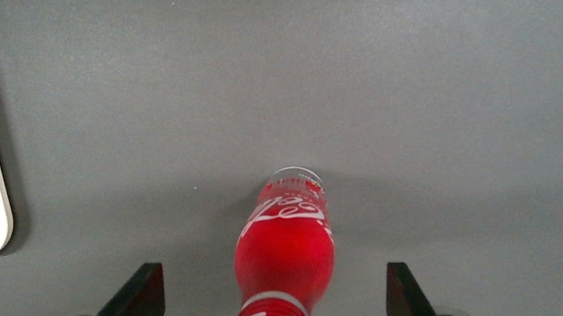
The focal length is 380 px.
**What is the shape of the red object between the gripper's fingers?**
It has a rounded, elongated shape that narrows toward one end.

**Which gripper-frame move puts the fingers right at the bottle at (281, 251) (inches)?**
Right: 0.2in, up: 0.1in, forward: 0.6in

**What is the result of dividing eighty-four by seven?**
Twelve.

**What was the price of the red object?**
The photo cannot show that.

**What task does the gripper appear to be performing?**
The gripper appears to be positioned to grasp a red bottle.

